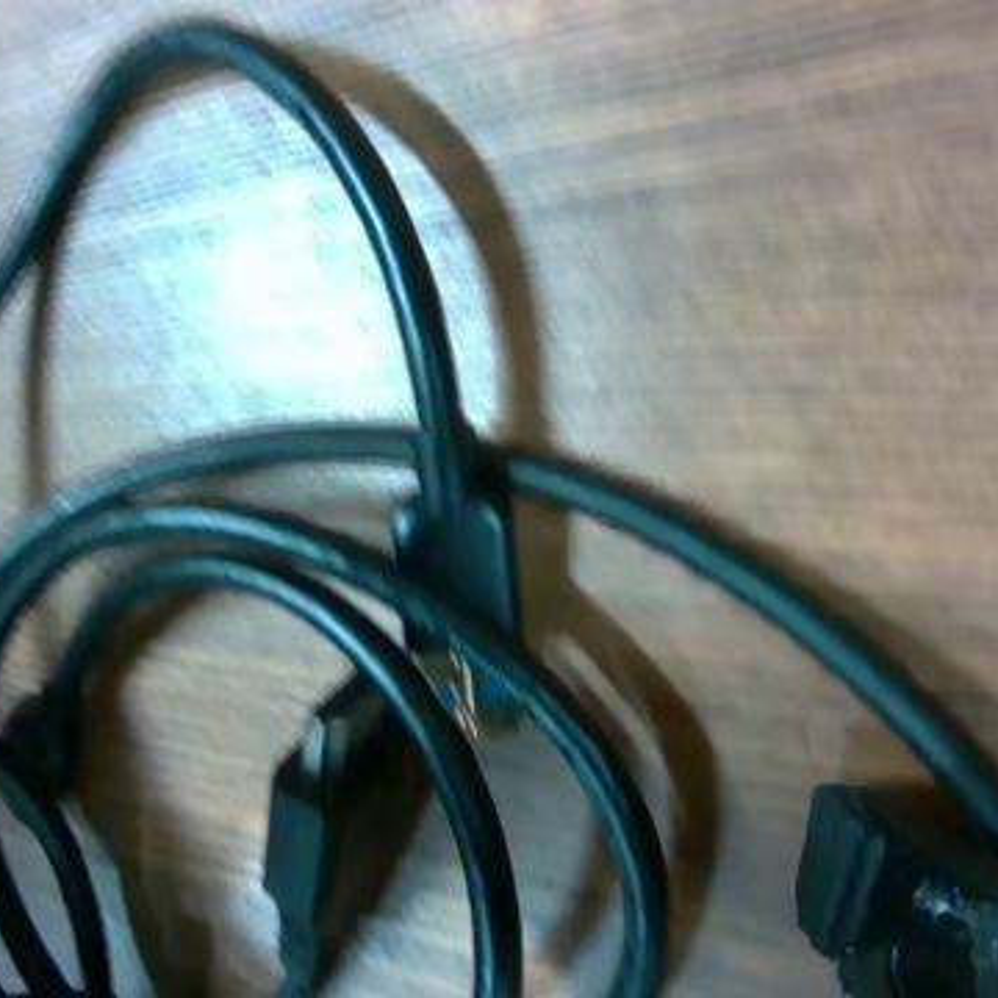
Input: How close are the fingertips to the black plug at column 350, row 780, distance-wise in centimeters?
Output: about 2.3 centimetres
